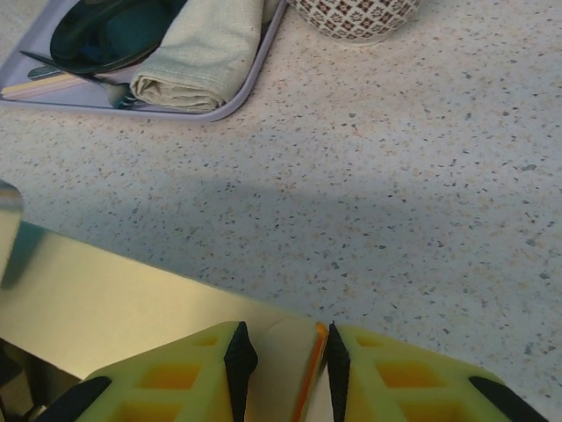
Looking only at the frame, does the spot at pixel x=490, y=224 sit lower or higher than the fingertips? higher
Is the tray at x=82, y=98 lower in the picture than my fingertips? no
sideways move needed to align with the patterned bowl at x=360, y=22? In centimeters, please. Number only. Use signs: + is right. 4.6
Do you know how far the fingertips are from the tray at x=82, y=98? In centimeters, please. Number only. 33.1
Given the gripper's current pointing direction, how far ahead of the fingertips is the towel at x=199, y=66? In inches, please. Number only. 8.2
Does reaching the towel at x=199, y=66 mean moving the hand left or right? left
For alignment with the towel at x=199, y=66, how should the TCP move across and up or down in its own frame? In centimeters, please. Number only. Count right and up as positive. [-6.4, 5.8]
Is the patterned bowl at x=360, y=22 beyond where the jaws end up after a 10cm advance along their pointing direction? yes
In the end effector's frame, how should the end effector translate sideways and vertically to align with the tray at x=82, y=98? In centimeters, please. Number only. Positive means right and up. [-19.1, 2.8]
